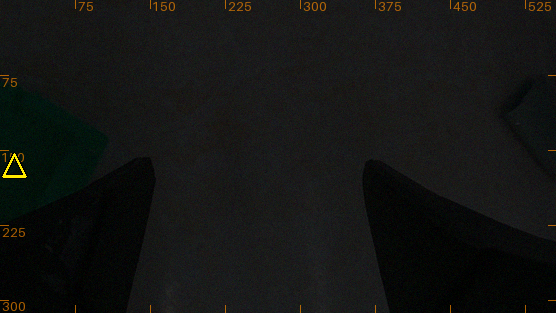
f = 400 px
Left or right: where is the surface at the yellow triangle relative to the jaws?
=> left
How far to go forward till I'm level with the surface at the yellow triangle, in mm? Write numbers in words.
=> ninety-four millimetres
